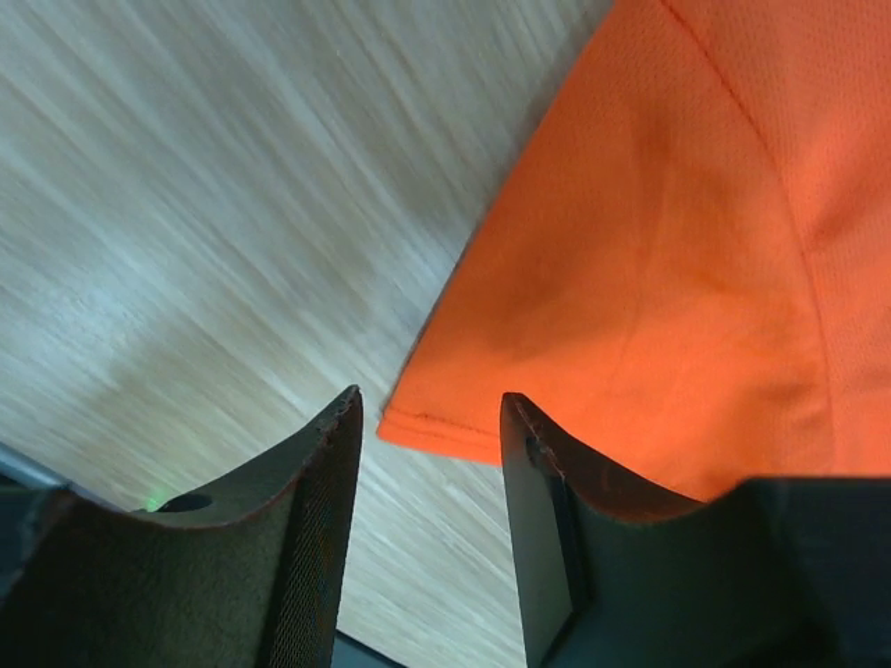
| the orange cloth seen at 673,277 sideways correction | 6 centimetres to the right |
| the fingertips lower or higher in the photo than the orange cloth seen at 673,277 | lower |
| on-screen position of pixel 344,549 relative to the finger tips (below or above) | below |
